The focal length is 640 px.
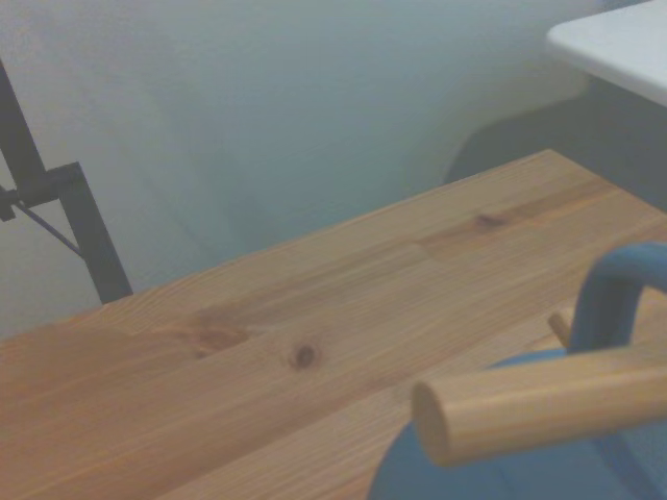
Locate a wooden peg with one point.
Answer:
(532,413)

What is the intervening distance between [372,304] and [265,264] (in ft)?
0.308

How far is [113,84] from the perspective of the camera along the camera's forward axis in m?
0.670

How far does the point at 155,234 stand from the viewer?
798mm

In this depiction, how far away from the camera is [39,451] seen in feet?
1.184

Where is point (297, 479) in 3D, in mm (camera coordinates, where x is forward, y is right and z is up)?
(335, -18, -118)

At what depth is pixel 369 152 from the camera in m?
0.878

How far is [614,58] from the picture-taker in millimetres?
710

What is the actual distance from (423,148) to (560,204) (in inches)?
16.49

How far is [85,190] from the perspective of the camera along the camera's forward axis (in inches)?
21.04

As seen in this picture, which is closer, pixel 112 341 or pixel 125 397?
pixel 125 397

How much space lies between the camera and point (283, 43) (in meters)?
0.730

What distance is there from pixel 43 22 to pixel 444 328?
0.476 m

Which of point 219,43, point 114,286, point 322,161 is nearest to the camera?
point 114,286

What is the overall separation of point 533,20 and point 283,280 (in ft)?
2.050

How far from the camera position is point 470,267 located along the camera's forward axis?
1.524 feet

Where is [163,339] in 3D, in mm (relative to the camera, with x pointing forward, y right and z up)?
(426, -112, -57)

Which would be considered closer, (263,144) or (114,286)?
(114,286)
